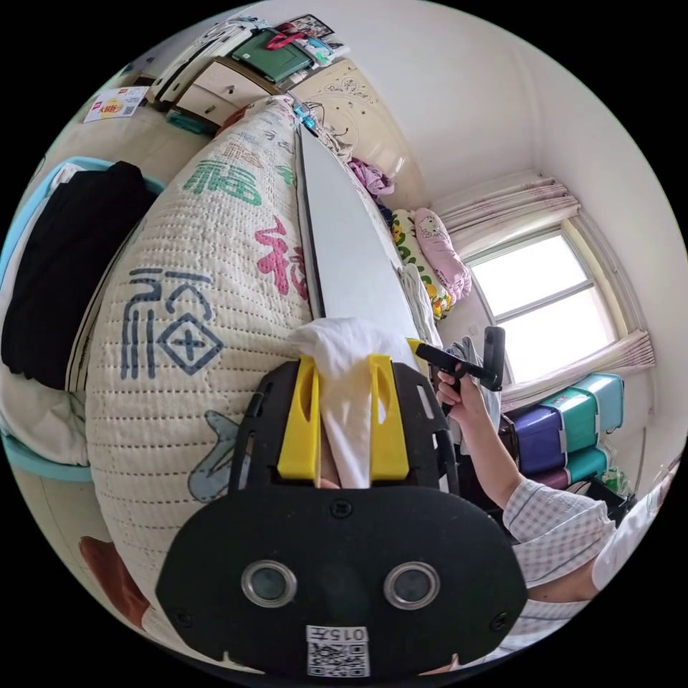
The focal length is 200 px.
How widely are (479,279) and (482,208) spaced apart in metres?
0.904

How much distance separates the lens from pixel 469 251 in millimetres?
1911

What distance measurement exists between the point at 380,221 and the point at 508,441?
1879 millimetres

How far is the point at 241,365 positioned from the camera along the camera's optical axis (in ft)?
0.411

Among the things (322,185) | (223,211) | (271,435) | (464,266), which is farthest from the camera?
(464,266)

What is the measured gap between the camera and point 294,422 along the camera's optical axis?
0.256ft

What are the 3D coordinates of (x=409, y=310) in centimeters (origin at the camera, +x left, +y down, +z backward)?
(-25.9, -16.5, -78.2)

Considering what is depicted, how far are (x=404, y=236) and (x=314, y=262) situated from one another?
5.762 feet

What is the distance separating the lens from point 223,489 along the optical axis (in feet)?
0.271

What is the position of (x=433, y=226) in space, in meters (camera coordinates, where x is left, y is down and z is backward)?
(-0.799, -1.136, -1.531)

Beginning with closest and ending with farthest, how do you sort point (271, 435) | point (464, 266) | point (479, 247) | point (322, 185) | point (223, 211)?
1. point (271, 435)
2. point (223, 211)
3. point (322, 185)
4. point (464, 266)
5. point (479, 247)

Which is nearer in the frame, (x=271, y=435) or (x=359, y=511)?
(x=359, y=511)

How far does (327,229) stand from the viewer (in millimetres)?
314

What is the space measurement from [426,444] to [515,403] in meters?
2.018

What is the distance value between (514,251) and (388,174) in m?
1.798

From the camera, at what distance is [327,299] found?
8.98 inches

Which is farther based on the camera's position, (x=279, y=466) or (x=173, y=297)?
(x=173, y=297)

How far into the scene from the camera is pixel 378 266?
1.767 feet

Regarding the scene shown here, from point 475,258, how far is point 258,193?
2.712 meters

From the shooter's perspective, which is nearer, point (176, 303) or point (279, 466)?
point (279, 466)

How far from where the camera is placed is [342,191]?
604 mm

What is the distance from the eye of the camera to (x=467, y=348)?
0.707 meters

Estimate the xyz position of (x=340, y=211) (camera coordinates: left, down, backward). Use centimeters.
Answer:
(1.3, -36.2, -44.6)
